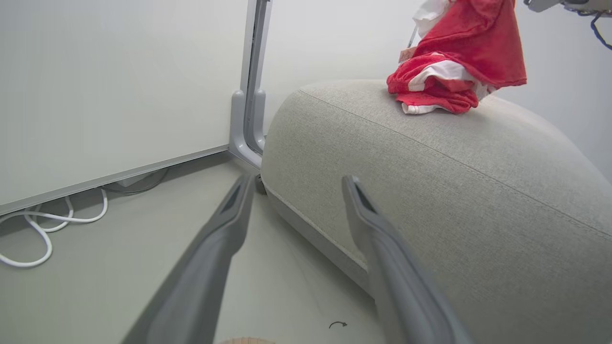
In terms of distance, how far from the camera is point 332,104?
0.386m

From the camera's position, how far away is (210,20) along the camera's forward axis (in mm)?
494

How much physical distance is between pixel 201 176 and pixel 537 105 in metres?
1.447

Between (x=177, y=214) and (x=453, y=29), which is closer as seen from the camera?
(x=453, y=29)

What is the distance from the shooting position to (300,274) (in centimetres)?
47.7

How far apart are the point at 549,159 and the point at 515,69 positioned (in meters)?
0.136

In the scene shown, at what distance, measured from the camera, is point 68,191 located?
439mm

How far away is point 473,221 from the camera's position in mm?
262

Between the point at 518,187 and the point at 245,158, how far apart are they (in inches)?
23.85

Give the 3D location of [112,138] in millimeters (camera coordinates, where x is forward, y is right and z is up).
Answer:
(458, -389, 54)

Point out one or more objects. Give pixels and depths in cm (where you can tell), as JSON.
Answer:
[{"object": "seat", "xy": [454, 181], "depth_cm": 27.6}, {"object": "white cable", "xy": [43, 224]}, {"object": "grey partition post", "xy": [249, 119], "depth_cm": 72.6}]

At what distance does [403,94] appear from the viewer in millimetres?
370

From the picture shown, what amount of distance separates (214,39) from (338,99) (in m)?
0.339

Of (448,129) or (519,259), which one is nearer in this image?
(519,259)

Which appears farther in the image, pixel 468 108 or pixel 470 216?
pixel 468 108

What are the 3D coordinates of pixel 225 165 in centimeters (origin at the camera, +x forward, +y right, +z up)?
(74.0, -25.3, 0.0)

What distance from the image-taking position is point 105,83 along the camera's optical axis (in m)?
0.407

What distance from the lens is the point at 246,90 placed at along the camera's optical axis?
2.219 feet
